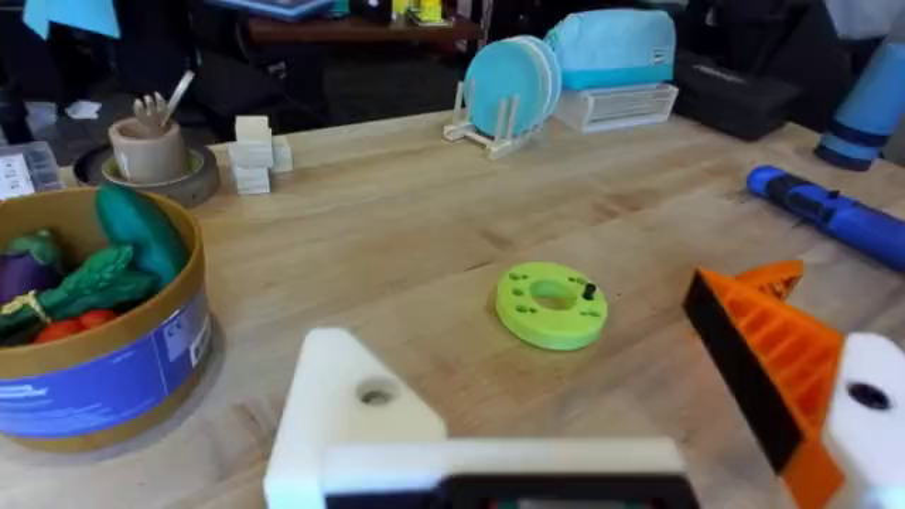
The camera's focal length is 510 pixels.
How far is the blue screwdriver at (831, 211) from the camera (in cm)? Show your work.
Physical span ≈ 4.5 cm
Endpoints: (822, 231), (841, 194)
Span in the image = √((841 - 822)² + (231 - 194)²) = 42 px
Depth = focal length · physical span / span in the image = 510 · 4.5 / 42 = 54.6 cm
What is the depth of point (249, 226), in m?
0.485
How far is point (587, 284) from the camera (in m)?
0.426
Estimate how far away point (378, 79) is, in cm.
341.1
